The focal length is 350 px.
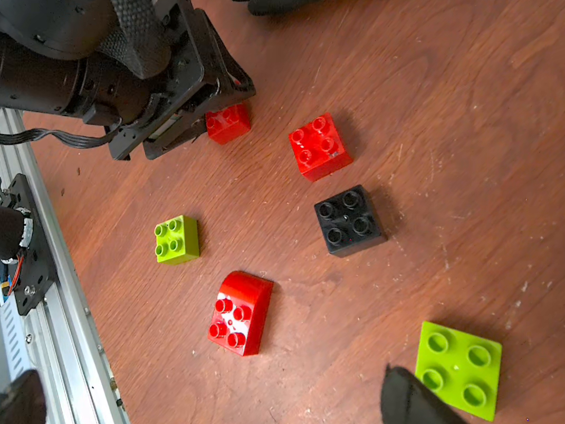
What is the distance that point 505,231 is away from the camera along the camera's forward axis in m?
0.208

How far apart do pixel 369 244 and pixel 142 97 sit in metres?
0.164

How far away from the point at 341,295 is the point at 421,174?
84 millimetres

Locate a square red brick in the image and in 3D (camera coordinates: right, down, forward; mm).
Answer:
(319,148), at (22, -40, 242)

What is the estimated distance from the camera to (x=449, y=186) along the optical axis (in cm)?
22.2

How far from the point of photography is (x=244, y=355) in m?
0.238

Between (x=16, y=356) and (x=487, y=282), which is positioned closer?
(x=487, y=282)

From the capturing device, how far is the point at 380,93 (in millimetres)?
250

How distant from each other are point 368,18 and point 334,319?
19.6 cm

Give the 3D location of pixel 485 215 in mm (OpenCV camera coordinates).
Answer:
(104, 0, 213)

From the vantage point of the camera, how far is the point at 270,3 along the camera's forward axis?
28.3 centimetres

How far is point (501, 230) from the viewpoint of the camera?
20.8 cm

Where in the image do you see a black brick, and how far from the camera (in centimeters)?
[350,220], 22.5 centimeters

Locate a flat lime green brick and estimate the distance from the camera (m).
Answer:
(459, 371), 0.187 m

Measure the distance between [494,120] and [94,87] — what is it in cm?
22.6

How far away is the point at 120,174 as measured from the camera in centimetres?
36.0

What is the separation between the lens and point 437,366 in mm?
191

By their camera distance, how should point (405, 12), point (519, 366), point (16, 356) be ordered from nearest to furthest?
1. point (519, 366)
2. point (405, 12)
3. point (16, 356)

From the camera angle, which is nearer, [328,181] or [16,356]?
[328,181]

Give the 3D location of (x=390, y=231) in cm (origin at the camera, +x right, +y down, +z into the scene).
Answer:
(6.2, 1.0, 23.1)
